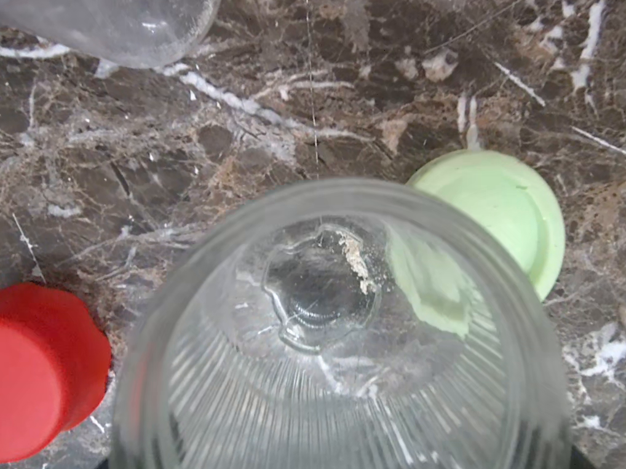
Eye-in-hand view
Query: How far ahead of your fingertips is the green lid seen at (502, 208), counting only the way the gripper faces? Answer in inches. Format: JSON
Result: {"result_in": 4.3}
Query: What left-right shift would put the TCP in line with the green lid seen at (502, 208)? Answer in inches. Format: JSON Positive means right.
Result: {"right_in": 2.9}
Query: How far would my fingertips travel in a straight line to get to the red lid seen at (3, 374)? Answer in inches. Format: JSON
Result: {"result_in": 6.7}
